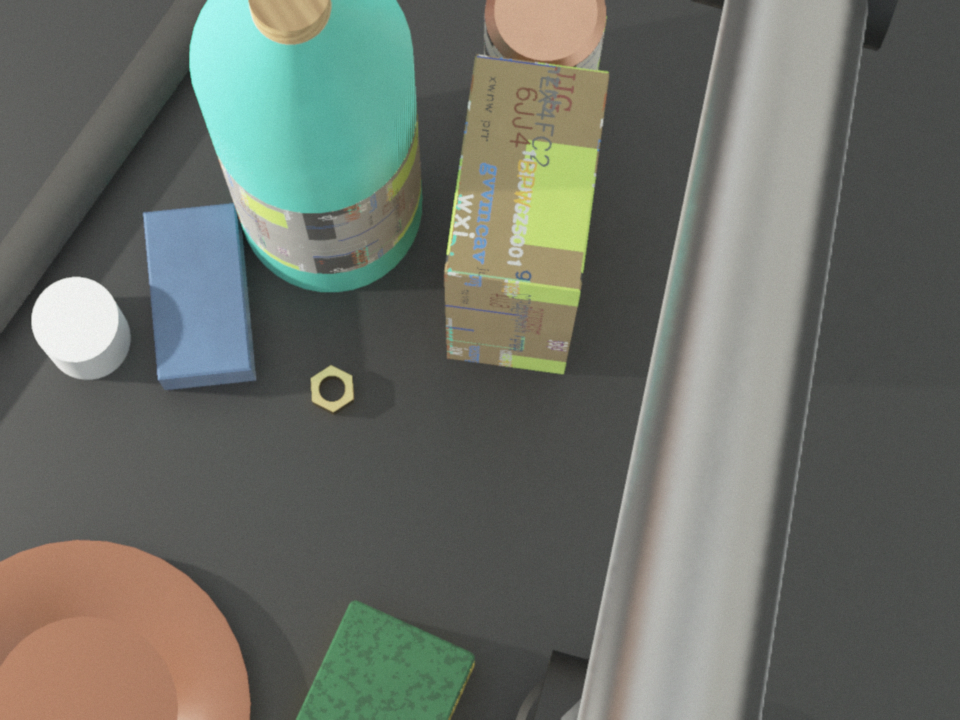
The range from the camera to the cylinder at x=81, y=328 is 1.196 meters.
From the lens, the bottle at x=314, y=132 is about 1.004 meters away.
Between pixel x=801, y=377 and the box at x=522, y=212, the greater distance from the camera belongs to the box at x=522, y=212.
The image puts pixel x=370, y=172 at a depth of 1.062 meters.
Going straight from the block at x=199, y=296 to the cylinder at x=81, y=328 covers 0.058 meters.
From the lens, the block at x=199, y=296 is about 1.216 meters away.
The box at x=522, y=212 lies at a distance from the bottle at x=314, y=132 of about 0.105 meters.
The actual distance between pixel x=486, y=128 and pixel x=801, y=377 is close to 0.353 meters.
